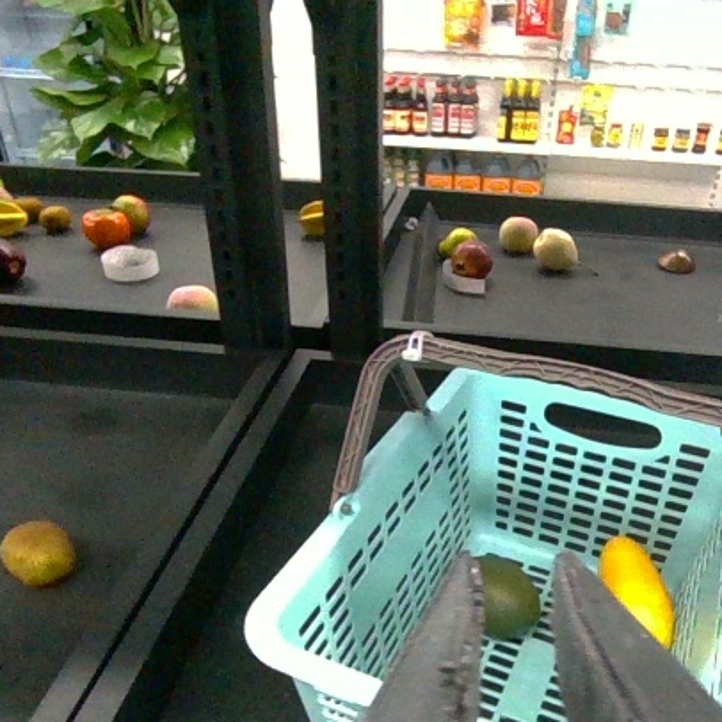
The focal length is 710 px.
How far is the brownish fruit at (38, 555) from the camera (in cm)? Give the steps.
Physical size: about 6.7 cm
Endpoints: (27, 522), (48, 586)
Size in pixels = sqrt((48 - 27)^2 + (586 - 522)^2) = 67 px
Distance = focal length * physical size / size in pixels = 710 * 6.7 / 67 = 71.0 cm
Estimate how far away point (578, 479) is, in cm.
68.4
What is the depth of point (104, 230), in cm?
141.0
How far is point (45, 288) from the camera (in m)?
1.27
